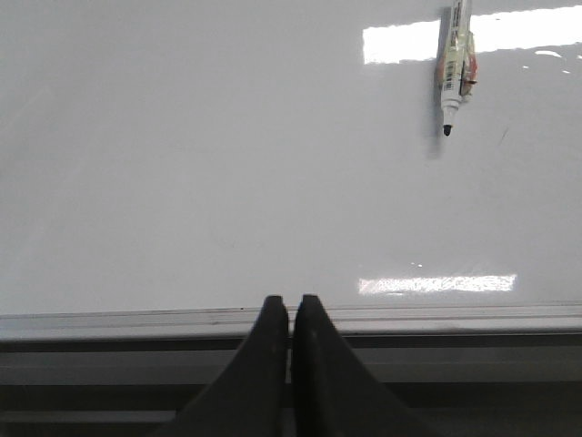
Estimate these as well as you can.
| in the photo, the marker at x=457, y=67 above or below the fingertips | above |
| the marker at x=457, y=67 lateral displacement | right: 5.1 inches |
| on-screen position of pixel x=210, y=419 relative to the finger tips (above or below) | below |
